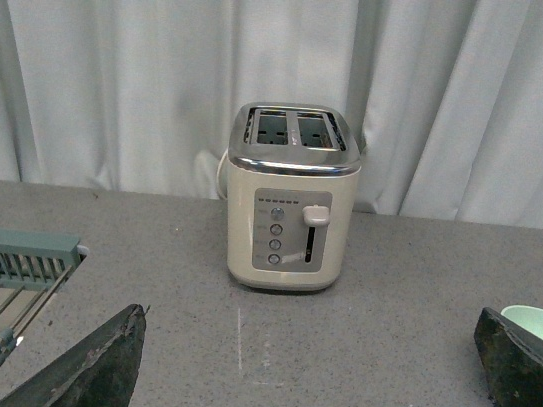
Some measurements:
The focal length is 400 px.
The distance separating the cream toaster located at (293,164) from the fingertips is 33.6 cm.
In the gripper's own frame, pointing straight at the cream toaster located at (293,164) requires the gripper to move down.
